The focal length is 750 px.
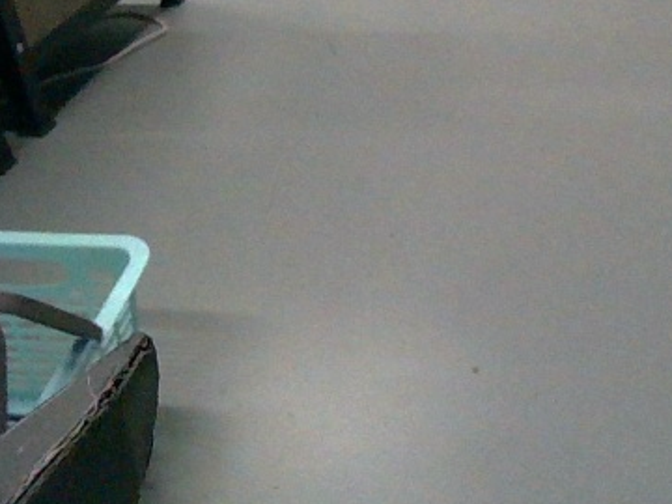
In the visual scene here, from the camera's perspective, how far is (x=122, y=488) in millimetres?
93

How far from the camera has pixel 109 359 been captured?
0.094 meters

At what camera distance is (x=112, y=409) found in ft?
0.290

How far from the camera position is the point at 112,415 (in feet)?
0.290

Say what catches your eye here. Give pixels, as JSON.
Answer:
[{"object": "basket", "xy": [27, 252]}]
